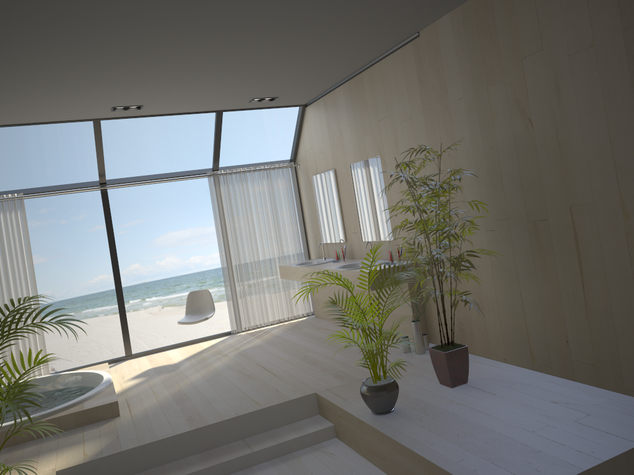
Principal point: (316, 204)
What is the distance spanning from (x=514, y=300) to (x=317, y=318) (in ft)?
11.7

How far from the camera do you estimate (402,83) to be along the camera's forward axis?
4.97 m

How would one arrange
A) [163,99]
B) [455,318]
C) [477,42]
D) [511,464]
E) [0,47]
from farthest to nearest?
[163,99]
[455,318]
[477,42]
[0,47]
[511,464]

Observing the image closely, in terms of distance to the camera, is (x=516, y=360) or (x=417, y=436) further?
(x=516, y=360)

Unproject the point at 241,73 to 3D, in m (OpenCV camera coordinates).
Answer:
(-0.69, -1.21, 5.06)

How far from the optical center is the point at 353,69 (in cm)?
557

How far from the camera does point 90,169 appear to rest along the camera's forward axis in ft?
52.7

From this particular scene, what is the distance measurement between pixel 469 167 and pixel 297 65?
6.15 feet

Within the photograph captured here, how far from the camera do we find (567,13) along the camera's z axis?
3308mm

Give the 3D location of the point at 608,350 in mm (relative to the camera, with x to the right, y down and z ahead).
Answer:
(1792, 901, 3372)

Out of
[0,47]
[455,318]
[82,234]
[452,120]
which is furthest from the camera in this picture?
[82,234]

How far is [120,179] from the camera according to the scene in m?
6.65

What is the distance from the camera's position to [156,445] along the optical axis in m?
3.75

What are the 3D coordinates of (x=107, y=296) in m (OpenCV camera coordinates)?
(-6.11, 2.68, 15.99)

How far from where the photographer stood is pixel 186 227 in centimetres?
1686

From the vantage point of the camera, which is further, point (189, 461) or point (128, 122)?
point (128, 122)

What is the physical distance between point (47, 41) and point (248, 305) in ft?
13.9

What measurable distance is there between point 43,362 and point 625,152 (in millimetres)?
3344

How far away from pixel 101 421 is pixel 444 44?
4.05m

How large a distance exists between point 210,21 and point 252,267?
396 centimetres

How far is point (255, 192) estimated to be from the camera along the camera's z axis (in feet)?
23.5

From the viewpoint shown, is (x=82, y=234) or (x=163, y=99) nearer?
(x=163, y=99)

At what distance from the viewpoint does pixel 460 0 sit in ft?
13.3
